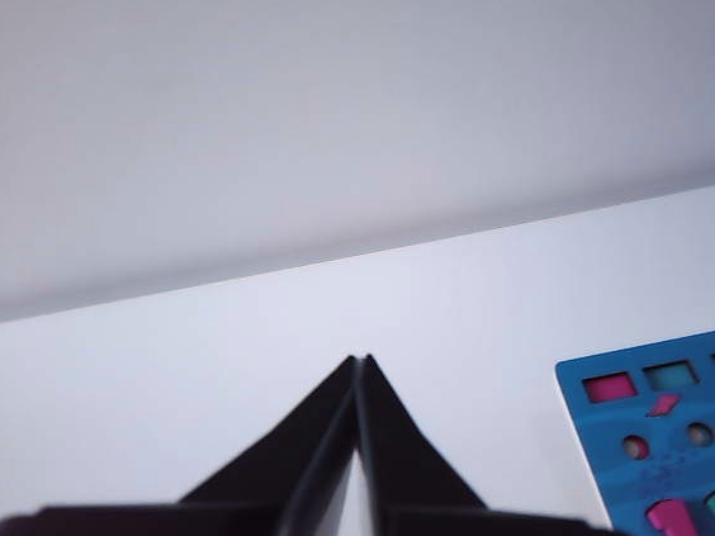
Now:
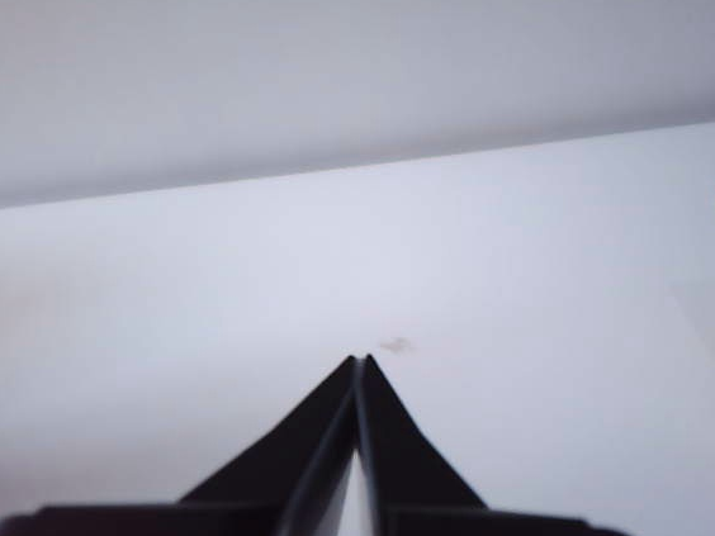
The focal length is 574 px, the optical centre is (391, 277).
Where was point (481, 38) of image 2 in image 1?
[337, 161]
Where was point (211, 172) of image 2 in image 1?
[74, 294]
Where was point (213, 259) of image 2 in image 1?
[86, 399]
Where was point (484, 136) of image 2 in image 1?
[351, 237]
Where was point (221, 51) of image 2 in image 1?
[73, 188]
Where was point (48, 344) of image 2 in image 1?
out of view
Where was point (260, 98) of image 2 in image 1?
[120, 224]
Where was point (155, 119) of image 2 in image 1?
[6, 253]
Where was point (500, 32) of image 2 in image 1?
[354, 155]
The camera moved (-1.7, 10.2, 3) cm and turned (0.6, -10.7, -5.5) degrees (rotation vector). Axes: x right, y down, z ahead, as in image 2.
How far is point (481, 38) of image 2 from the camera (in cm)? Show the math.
Match in image 1: (337, 161)
Lens distortion: small
Corrected for the turn = (337, 161) rotated by (-0.6, 10.7, 5.5) degrees = (455, 168)
Parallax in y = 168 − 38 = 130 px
Pixels from centre = 168 − 277 = -109 px
Depth = (focal length × move down − pixels from centre × move ahead) ÷ parallax = (574 × 10.2 − (-109) × 3) ÷ 130 = (5854.8 − (-327)) ÷ 130 = 6181.8 ÷ 130 = 47.6 cm
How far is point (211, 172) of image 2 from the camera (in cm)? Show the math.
Match in image 1: (74, 294)
Lens distortion: small
Corrected for the turn = (74, 294) rotated by (-0.6, 10.7, 5.5) degrees = (202, 275)
Parallax in y = 275 − 172 = 103 px
Pixels from centre = 275 − 277 = -2 px
Depth = (focal length × move down − pixels from centre × move ahead) ÷ parallax = (574 × 10.2 − (-2) × 3) ÷ 103 = (5854.8 − (-6)) ÷ 103 = 5860.8 ÷ 103 = 56.9 cm
